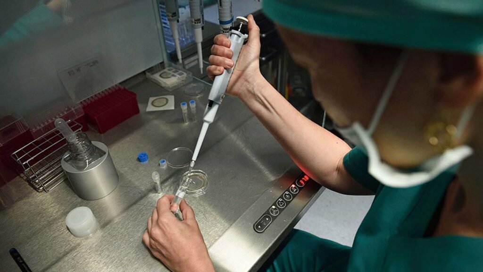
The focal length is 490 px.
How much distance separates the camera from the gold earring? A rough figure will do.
approximately 502 mm
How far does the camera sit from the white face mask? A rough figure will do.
approximately 549 mm
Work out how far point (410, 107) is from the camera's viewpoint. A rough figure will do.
approximately 499 mm
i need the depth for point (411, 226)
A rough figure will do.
approximately 751 mm
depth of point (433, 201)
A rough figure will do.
approximately 730 mm
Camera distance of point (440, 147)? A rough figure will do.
approximately 510 mm
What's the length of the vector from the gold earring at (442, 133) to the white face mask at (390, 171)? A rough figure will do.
approximately 74 mm
